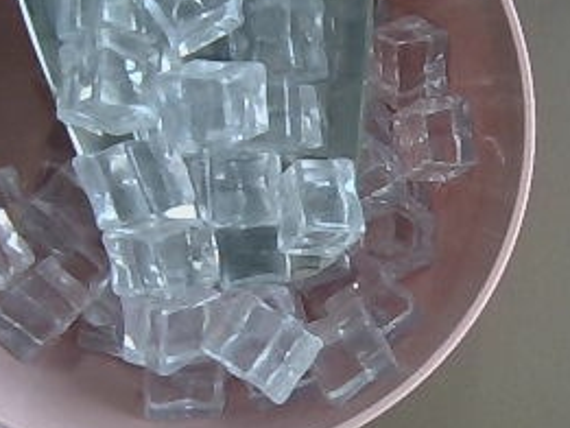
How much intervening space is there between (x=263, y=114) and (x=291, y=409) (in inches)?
3.58

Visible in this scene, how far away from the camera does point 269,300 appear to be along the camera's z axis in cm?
30.7

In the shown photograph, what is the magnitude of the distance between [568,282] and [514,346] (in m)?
0.03

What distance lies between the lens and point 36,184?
0.35 m

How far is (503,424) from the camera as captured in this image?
0.38 m

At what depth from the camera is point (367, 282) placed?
330 millimetres

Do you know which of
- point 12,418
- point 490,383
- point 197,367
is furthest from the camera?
point 490,383

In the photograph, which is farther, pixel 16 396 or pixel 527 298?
pixel 527 298

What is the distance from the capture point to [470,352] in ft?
1.25

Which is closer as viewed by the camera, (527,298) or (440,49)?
(440,49)

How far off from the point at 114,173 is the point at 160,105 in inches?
0.92

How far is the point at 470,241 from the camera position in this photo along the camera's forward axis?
0.32 meters

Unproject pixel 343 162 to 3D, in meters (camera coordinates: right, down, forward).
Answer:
(0.017, -0.015, 0.299)

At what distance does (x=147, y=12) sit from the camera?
0.984 feet

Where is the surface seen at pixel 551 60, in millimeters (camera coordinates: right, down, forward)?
(104, -61, 391)

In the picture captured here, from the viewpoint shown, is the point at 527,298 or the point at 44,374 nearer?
the point at 44,374

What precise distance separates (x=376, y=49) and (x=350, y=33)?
0.120ft

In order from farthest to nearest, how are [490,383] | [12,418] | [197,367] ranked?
1. [490,383]
2. [197,367]
3. [12,418]

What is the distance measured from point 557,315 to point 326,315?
111 mm

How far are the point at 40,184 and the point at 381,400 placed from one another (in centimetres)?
13.5

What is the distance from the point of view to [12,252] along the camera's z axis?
1.073 feet

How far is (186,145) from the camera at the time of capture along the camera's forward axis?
0.30 meters

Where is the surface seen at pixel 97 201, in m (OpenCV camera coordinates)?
(-0.053, -0.003, 0.303)
